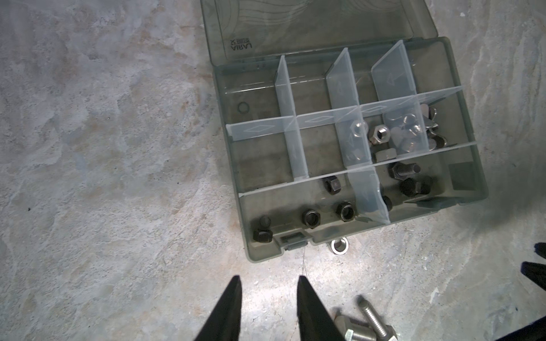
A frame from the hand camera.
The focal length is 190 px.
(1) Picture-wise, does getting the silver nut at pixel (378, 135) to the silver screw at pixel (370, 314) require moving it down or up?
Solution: Down.
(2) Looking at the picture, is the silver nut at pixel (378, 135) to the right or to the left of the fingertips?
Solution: Right.
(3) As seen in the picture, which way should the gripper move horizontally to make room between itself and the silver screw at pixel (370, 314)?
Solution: Left.
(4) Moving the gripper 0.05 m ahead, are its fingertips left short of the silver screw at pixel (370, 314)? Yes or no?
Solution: Yes.
